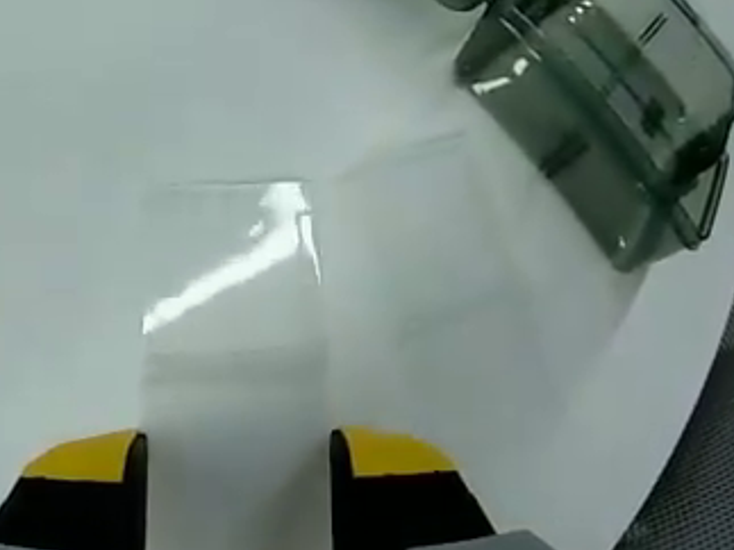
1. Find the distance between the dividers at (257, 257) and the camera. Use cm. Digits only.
14.2
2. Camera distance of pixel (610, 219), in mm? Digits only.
183
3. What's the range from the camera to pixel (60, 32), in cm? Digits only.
13.9
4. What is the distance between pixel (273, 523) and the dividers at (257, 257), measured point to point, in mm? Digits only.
81
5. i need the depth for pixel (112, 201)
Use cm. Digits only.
13.2
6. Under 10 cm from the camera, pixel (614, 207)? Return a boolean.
False
